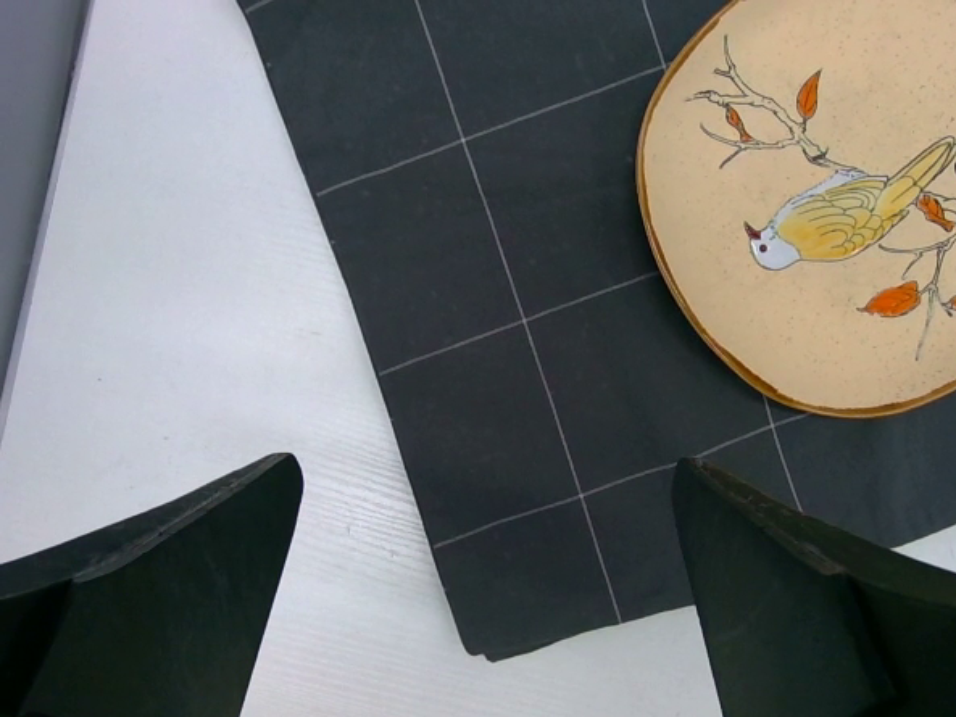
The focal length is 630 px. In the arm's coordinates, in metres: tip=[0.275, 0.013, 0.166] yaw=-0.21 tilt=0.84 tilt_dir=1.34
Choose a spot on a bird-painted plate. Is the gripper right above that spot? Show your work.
Bird-painted plate: at (835, 145)
Spot straight below the gripper: (490, 420)
Error right in the image ≈ 0.156 m
Error up in the image ≈ 0.126 m
Image right, in the arm's axes = (cos(yaw), sin(yaw)) = (cos(-0.21), sin(-0.21)) = (0.978, -0.208)
Image up, in the arm's axes = (-sin(yaw), cos(yaw)) = (0.208, 0.978)
Move = error right × image right + error up × image up = 0.156 × (0.978, -0.208) + 0.126 × (0.208, 0.978) = (0.179, 0.091) m
Goal = tip + move = (0.275, 0.013) + (0.179, 0.091) = (0.454, 0.104) m
Distance to move = √(0.179² + 0.091²) = 0.201 m
Lined up (within 0.02 m)? 0.201 ≥ 0.02, so no
